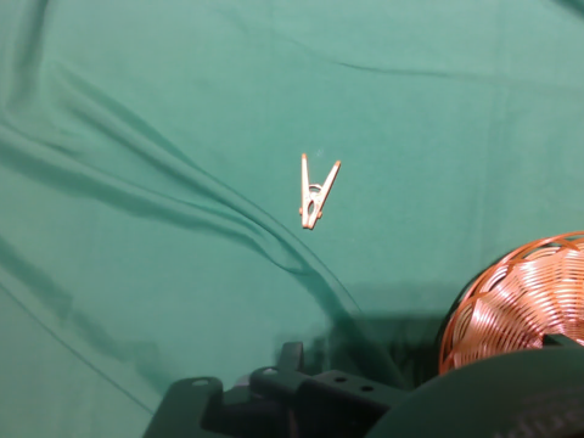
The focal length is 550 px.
- 3D distance between the point at (x=425, y=288) and the point at (x=78, y=49): 32.3 centimetres
- the point at (x=12, y=147) z-depth: 43.5 centimetres
- the point at (x=168, y=37) observed depth: 43.1 centimetres
- distance camera to the point at (x=104, y=391): 43.2 centimetres
